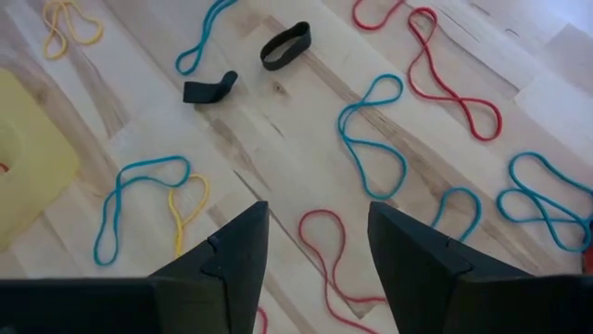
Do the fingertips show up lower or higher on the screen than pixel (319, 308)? higher
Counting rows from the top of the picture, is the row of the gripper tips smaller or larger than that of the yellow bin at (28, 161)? larger
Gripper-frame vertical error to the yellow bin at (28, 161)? down 3.2 centimeters
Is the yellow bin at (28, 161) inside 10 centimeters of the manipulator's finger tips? no
